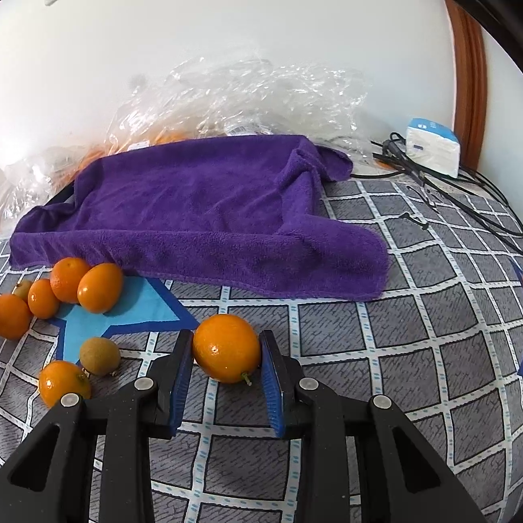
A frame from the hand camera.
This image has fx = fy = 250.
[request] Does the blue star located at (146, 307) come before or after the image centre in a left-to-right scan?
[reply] before
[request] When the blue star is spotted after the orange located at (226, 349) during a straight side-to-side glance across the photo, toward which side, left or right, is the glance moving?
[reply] left
